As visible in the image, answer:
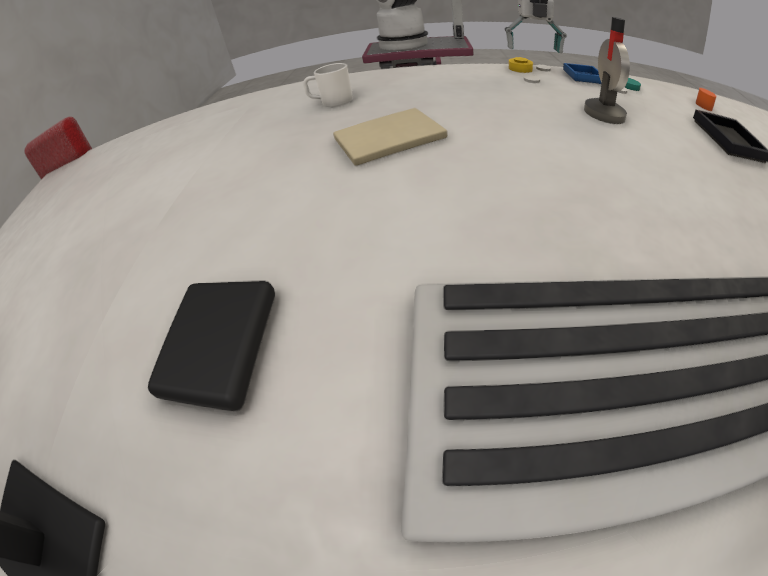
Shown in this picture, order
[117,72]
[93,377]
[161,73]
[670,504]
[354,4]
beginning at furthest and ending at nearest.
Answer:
[354,4] → [161,73] → [117,72] → [93,377] → [670,504]

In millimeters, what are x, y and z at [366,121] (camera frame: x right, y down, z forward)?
(-34, -327, 656)

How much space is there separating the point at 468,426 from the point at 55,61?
11.172 feet

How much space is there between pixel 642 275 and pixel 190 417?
21.67 inches

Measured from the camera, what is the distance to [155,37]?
2550 millimetres

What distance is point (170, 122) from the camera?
1.012 meters

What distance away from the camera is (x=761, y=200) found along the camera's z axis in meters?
0.411

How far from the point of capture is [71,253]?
60.5cm

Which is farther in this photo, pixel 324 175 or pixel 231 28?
pixel 231 28

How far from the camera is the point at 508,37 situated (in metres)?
0.720

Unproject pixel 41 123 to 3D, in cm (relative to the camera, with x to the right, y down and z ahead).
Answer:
(-248.8, -119.5, 156.4)

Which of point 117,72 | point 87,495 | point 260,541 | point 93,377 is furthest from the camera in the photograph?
point 117,72

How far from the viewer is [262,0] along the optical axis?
14.449 ft

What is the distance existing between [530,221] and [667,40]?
7.389 meters

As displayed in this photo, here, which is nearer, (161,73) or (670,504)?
(670,504)

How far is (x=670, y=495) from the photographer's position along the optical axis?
19.5 cm

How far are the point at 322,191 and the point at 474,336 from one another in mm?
354

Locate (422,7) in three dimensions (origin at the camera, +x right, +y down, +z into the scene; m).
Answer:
(0.610, -4.444, 4.478)

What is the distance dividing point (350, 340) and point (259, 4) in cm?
662.5

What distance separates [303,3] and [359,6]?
93.0 centimetres

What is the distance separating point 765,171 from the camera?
1.523 feet

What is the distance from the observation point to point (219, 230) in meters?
0.532

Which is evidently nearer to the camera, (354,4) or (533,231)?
(533,231)
